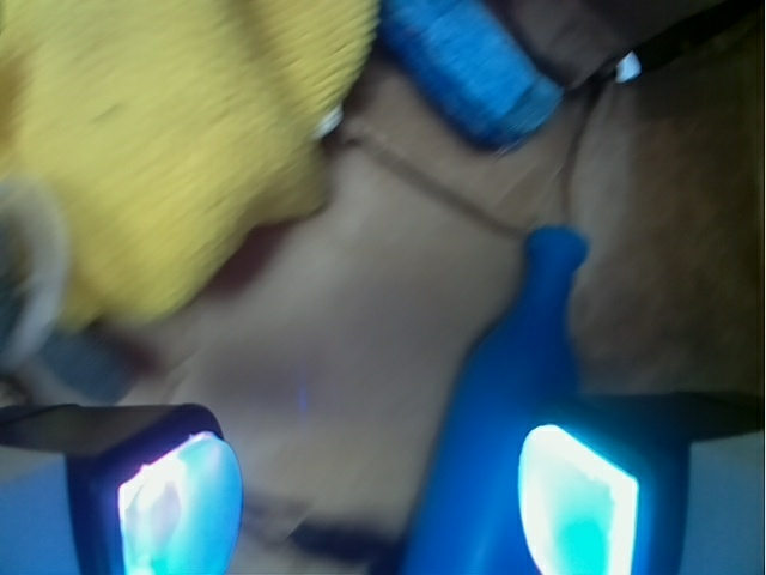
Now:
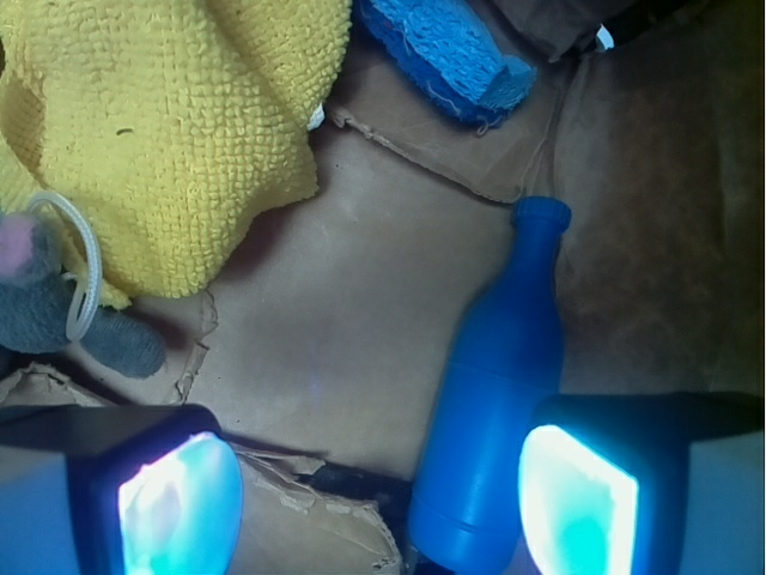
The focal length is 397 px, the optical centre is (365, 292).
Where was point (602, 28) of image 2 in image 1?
[630, 53]
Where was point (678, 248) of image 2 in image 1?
[708, 288]
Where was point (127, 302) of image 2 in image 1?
[94, 316]
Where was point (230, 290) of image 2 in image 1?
[212, 313]
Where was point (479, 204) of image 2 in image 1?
[490, 232]
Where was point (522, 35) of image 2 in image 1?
[541, 60]
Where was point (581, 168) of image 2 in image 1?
[597, 200]
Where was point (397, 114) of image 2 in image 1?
[409, 131]
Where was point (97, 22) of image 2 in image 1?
out of view
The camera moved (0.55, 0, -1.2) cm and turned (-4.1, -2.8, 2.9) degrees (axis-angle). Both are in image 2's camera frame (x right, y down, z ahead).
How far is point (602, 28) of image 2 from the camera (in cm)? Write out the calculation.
In image 1: (630, 53)
Lens distortion: too large to triangulate
Depth ~ 10.6 cm
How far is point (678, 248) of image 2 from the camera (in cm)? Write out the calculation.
In image 1: (708, 288)
Lens distortion: too large to triangulate
Depth ~ 9.3 cm
